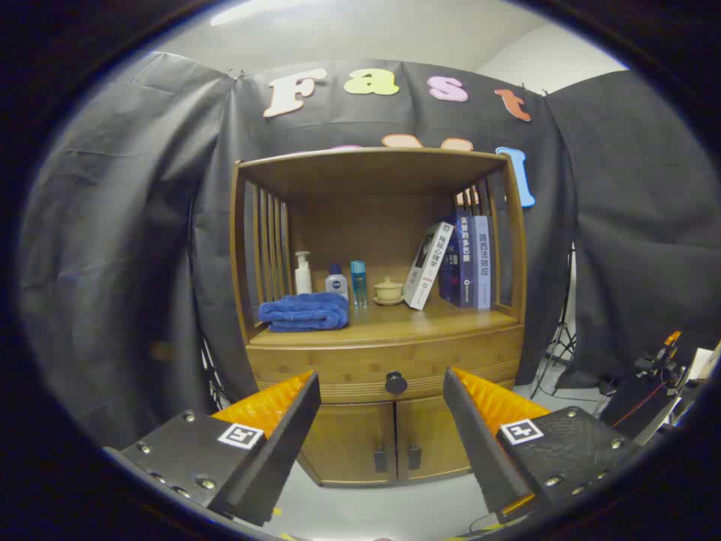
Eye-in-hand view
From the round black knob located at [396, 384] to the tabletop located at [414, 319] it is 185 millimeters.
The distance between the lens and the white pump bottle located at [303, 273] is 682 millimeters.
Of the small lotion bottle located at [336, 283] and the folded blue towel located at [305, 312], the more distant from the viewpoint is the small lotion bottle.
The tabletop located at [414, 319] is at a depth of 511 millimeters.
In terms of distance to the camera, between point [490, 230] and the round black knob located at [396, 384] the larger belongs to point [490, 230].
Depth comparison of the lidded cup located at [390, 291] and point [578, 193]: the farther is point [578, 193].
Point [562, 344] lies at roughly 967 millimeters from the camera.
